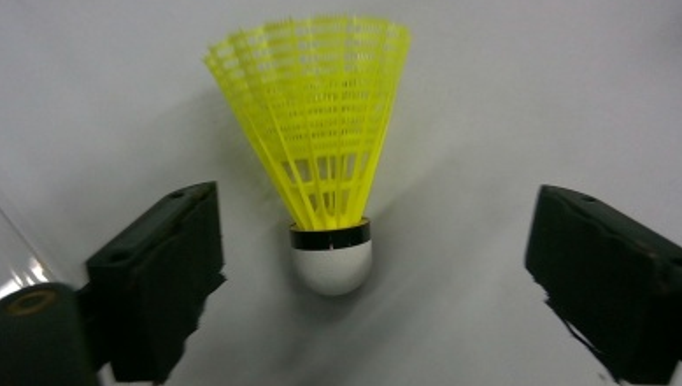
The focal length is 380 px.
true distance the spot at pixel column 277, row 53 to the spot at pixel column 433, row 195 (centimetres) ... 8
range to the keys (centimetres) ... no keys in this image
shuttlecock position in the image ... column 323, row 146
